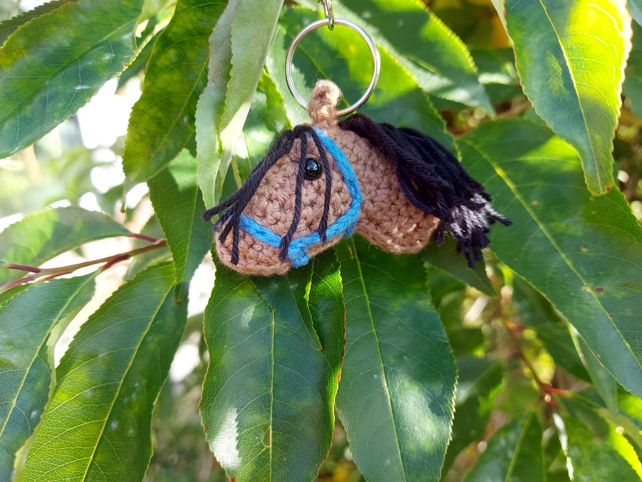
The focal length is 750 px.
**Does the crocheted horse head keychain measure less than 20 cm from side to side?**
Yes.

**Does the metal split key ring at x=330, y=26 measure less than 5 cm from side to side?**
Yes.

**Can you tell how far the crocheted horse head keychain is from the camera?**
Approx. 21.7 cm.

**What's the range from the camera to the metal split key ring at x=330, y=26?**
Approx. 24.4 cm.

